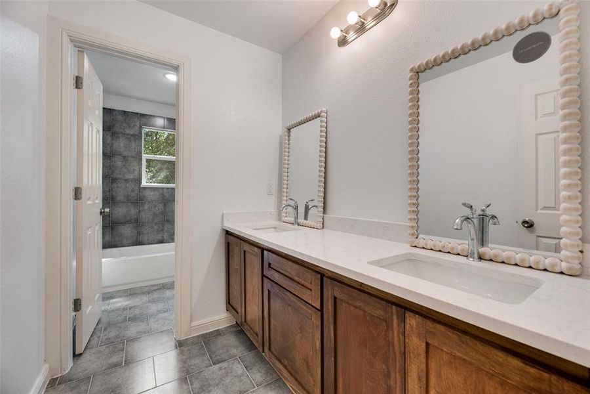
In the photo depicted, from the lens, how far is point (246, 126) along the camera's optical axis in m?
2.23

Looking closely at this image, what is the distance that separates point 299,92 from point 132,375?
2.37 metres

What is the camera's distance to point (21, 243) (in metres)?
1.21

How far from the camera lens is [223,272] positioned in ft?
6.99

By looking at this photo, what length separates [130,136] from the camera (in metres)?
3.74

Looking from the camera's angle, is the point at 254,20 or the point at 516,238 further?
the point at 254,20

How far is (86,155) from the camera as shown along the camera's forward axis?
1.78 meters

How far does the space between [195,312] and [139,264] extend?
4.74 ft

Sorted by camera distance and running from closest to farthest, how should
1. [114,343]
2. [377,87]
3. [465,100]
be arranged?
1. [465,100]
2. [377,87]
3. [114,343]

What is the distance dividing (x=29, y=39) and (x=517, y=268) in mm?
2461

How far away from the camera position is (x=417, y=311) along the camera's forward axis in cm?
70

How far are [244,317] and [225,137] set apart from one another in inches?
57.0

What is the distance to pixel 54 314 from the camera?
5.01ft

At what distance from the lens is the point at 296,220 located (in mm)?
2088

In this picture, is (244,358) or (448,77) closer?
(448,77)

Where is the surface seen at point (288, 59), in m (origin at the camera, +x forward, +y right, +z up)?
(2.35, -0.06, 1.31)

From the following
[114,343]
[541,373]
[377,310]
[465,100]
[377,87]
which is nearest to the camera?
[541,373]

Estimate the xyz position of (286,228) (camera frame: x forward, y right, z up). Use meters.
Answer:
(2.08, -0.07, -0.27)

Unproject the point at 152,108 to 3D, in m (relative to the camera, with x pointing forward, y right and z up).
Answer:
(3.89, -2.26, 1.41)

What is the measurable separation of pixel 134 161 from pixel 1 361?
10.7 ft

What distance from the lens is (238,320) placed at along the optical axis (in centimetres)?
190

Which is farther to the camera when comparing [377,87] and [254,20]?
[254,20]

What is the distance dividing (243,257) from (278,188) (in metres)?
0.85
